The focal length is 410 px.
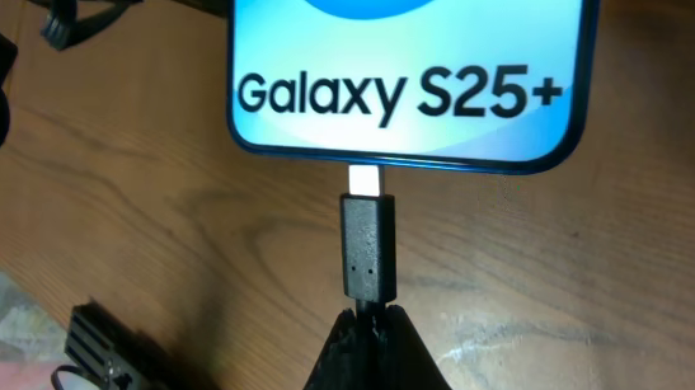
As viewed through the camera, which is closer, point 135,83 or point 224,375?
point 224,375

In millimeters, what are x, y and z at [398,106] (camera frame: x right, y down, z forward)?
(10, -17, 81)

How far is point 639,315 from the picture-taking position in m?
0.216

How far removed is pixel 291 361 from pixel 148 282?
0.213m

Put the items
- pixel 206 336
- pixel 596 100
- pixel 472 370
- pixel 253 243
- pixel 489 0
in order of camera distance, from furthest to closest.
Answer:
1. pixel 206 336
2. pixel 253 243
3. pixel 472 370
4. pixel 596 100
5. pixel 489 0

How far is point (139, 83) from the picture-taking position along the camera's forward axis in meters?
0.486

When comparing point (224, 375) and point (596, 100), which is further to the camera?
point (224, 375)

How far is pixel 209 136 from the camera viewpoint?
41.4cm

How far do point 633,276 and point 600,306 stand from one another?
2.4cm

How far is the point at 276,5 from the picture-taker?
0.296ft

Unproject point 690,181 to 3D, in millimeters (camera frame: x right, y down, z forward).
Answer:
(178, -7, 206)

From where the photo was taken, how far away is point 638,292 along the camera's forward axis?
217mm

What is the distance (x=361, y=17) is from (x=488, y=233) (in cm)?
21.0

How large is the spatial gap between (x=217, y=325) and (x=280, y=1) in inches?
14.53

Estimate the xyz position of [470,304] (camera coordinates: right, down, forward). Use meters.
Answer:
(0.081, 0.072, 0.267)

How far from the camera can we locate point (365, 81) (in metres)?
0.083

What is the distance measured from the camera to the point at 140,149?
48.1 cm

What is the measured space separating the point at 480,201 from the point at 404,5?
0.207 m

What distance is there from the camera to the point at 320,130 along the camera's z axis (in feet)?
0.290

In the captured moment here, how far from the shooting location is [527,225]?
0.819ft

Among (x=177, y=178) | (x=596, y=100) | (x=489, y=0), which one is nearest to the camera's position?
(x=489, y=0)

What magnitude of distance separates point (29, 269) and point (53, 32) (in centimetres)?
62.9

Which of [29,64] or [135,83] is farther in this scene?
[29,64]
